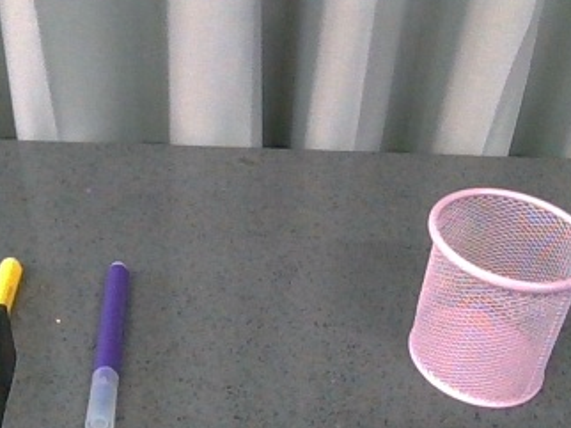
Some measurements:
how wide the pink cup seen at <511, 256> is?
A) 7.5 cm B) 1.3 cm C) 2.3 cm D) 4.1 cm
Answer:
A
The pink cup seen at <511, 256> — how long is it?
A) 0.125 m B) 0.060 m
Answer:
A
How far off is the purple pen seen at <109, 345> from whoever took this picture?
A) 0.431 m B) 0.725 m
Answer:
A
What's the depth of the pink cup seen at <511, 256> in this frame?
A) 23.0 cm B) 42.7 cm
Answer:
B
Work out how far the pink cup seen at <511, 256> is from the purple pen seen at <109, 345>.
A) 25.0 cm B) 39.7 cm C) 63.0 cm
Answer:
A
